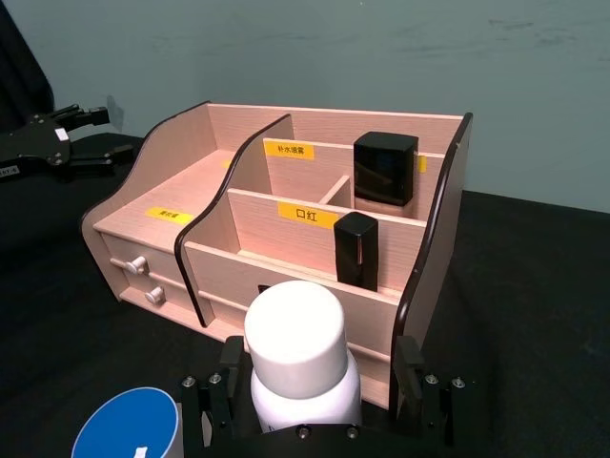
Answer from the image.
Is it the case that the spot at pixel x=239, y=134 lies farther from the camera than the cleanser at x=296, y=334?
Yes.

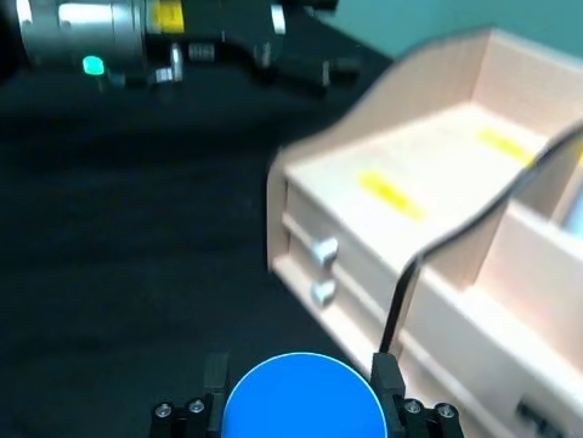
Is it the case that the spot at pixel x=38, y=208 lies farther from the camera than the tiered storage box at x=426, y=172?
Yes.

